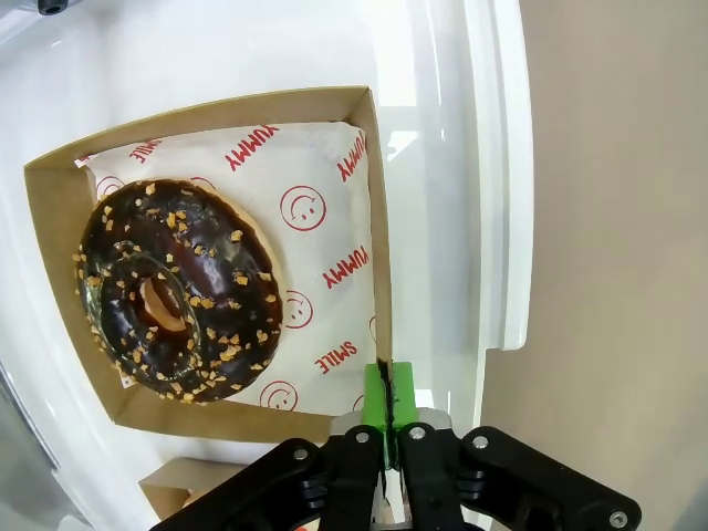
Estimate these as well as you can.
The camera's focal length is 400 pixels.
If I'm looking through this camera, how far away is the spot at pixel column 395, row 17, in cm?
12 centimeters
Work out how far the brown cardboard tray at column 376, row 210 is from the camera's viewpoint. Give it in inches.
6 inches
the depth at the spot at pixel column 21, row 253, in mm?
168 millimeters
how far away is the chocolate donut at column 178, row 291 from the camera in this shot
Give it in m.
0.13 meters
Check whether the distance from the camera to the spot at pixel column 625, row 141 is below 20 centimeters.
yes
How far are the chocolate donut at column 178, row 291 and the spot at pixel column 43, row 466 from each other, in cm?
22 centimeters
